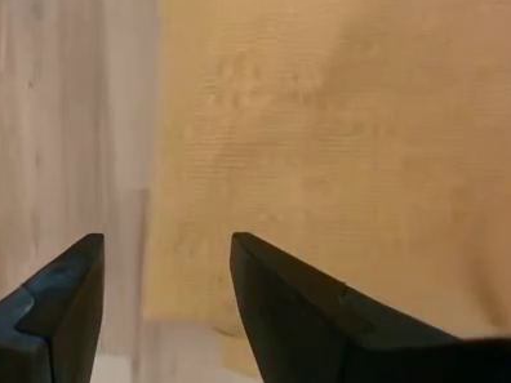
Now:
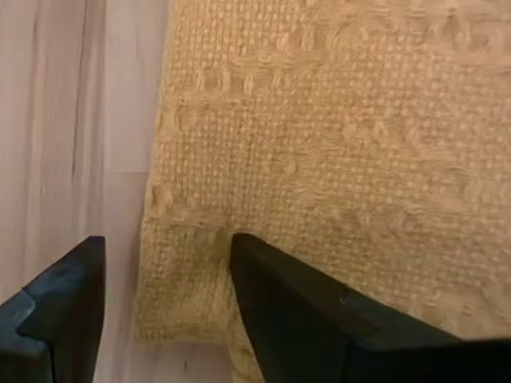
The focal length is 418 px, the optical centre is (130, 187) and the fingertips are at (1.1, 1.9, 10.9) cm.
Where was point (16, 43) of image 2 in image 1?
[51, 111]
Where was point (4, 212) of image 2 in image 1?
[55, 221]
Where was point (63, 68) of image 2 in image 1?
[83, 126]
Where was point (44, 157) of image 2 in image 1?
[77, 185]
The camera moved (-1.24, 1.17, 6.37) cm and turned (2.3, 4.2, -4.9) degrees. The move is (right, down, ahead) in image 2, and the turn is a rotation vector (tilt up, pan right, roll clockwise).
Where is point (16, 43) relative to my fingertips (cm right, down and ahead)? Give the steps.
In image 1: (51, 111)
Lens distortion: small
With the camera's turn undone = (51, 111) rotated by (-2.3, -4.2, 4.9) degrees = (26, 119)
Parallax in y = 119 - 43 = 76 px
Pixels from centre = 119 - 187 = -68 px
Depth = (focal length × move down - pixels from centre × move ahead) / parallax = (418 × 1.17 - (-68) × 6.37) / 76 = (489.06 - (-433.16)) / 76 = 922.22 / 76 = 12.1 cm
Right of the camera = (x - centre x) × depth / focal length = (16 - 130) × 12.1 / 418 = -3.3 cm
Down from the camera = (y - centre y) × depth / focal length = (43 - 187) × 12.1 / 418 = -4.2 cm
Offset = (right, down, depth) - fingertips = (-3.3, -4.2, 12.1) - (1.1, 1.9, 10.9) = (-4.4, -6.1, 1.2) cm
Is that point where the fingertips would close? no
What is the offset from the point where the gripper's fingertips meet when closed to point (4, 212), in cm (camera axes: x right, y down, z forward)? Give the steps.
In image 1: (55, 221)
Lens distortion: small
With the camera's turn undone = (55, 221) rotated by (-2.3, -4.2, 4.9) degrees = (19, 231)
Parallax in y = 231 - 212 = 19 px
Pixels from centre = 231 - 187 = 44 px
Depth = (focal length × move down - pixels from centre × move ahead) / parallax = (418 × 1.17 - 44 × 6.37) / 19 = (489.06 - 280.28) / 19 = 208.78 / 19 = 11.0 cm
Right of the camera = (x - centre x) × depth / focal length = (4 - 130) × 11.0 / 418 = -3.3 cm
Down from the camera = (y - centre y) × depth / focal length = (212 - 187) × 11.0 / 418 = 0.7 cm
Offset = (right, down, depth) - fingertips = (-3.3, 0.7, 11.0) - (1.1, 1.9, 10.9) = (-4.4, -1.2, 0.1) cm
Is that point where the fingertips would close? maybe
